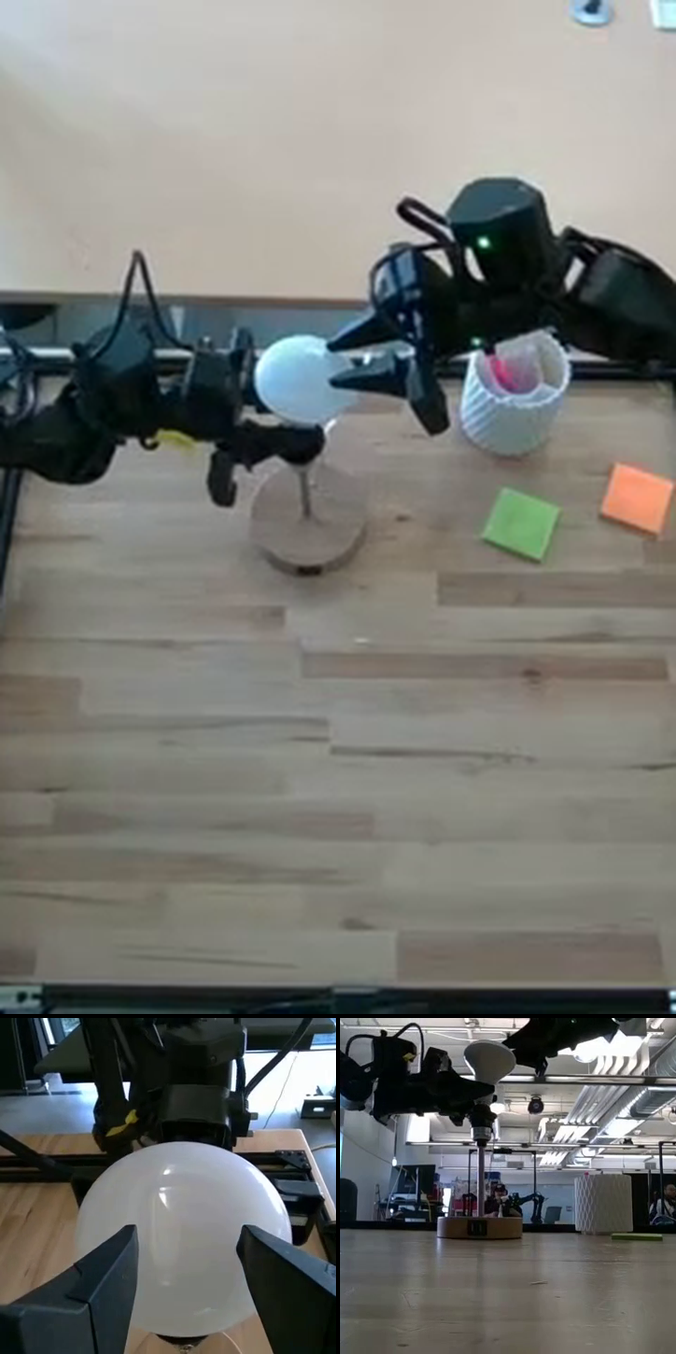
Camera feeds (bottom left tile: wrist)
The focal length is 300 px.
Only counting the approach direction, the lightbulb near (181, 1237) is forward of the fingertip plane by 0.023 m.
